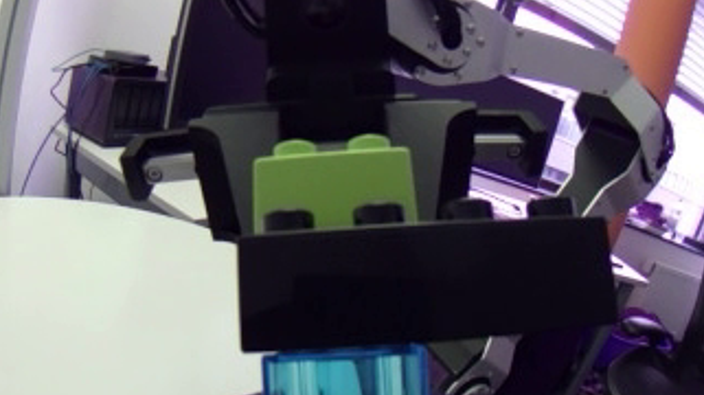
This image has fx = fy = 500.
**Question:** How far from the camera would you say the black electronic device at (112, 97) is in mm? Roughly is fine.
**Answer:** approximately 1150 millimetres

